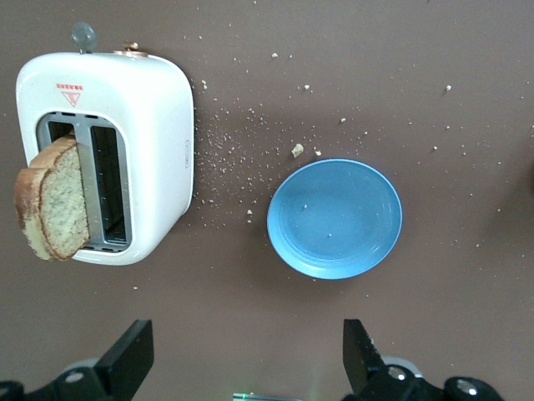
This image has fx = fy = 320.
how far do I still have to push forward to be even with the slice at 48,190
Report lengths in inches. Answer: Around 4.7 in forward.
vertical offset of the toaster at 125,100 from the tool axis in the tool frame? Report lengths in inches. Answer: You'd move 5.7 in up.
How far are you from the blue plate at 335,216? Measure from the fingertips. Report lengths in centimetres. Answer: 34.9 cm, roughly.
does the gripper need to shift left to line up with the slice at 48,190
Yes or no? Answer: Yes.
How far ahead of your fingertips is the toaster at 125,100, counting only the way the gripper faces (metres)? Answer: Roughly 0.141 m.
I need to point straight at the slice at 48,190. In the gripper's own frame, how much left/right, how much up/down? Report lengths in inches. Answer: Move the gripper 7.1 in left and 2.5 in up.
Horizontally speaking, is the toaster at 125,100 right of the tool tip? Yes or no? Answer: No.
